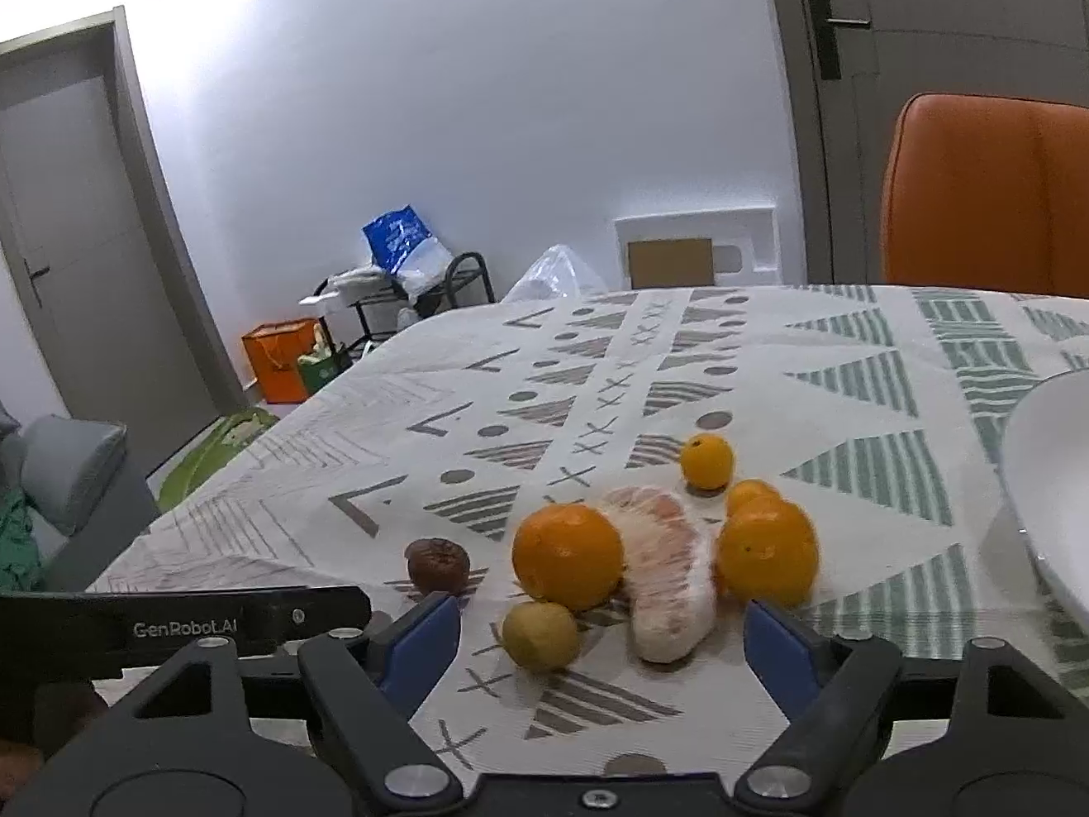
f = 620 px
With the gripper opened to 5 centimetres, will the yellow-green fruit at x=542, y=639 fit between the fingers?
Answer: yep
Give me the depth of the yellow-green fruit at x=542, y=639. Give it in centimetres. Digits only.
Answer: 20.2
